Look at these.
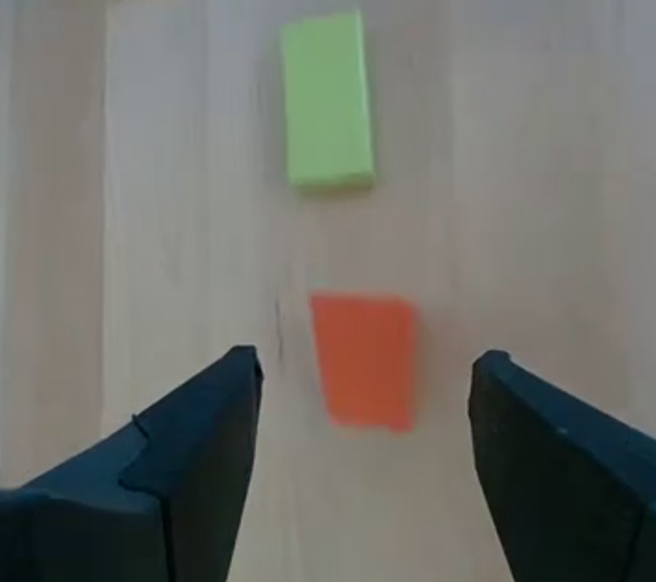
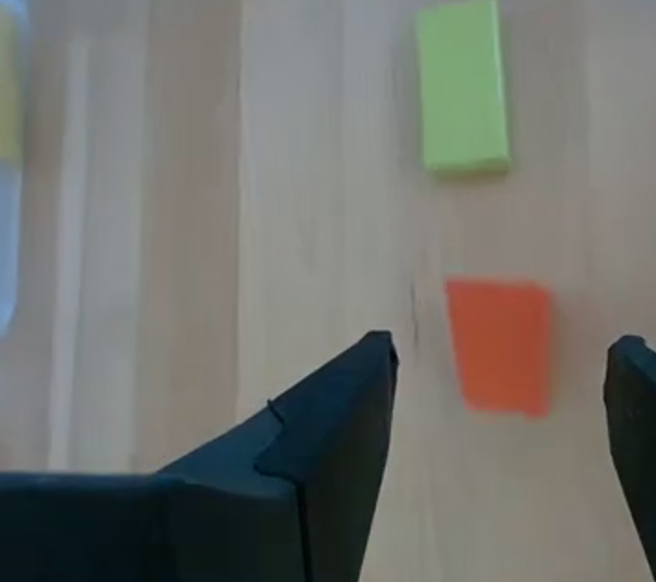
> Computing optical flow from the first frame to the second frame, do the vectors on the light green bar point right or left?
right
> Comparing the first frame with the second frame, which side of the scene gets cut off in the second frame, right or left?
right
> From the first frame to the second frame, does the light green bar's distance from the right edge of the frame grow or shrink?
shrink
